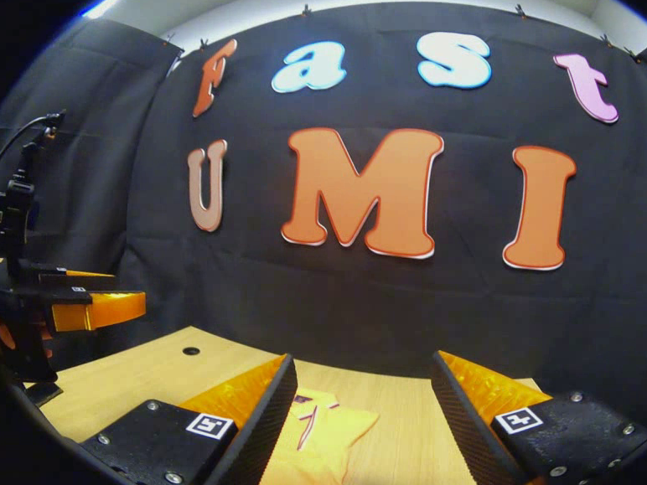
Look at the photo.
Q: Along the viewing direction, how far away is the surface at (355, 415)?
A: The range from the camera to the surface at (355, 415) is 42.7 cm.
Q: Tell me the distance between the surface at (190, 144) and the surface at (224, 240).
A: Between the surface at (190, 144) and the surface at (224, 240), the distance is 39.8 cm.
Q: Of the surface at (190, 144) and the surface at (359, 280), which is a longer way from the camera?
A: In terms of distance to the camera, between the surface at (190, 144) and the surface at (359, 280) the larger belongs to the surface at (190, 144).
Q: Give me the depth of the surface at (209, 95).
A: The range from the camera to the surface at (209, 95) is 73.3 cm.
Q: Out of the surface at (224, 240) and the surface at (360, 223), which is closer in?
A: When the surface at (224, 240) and the surface at (360, 223) are compared by distance to the camera, the closer is the surface at (360, 223).
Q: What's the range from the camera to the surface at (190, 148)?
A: Relative to the camera, the surface at (190, 148) sits at a depth of 76.5 cm.
